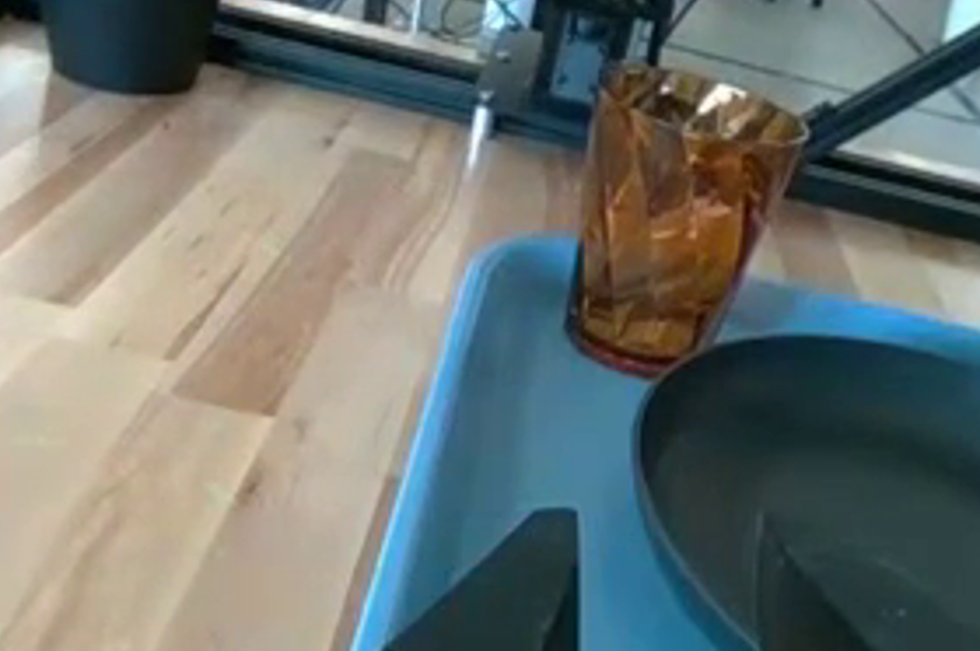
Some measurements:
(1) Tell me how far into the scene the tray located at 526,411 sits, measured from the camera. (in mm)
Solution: 452 millimeters
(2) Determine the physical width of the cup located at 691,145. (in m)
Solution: 0.075 meters
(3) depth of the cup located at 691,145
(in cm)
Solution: 44.7 centimeters
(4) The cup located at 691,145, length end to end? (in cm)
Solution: 12.8 centimeters
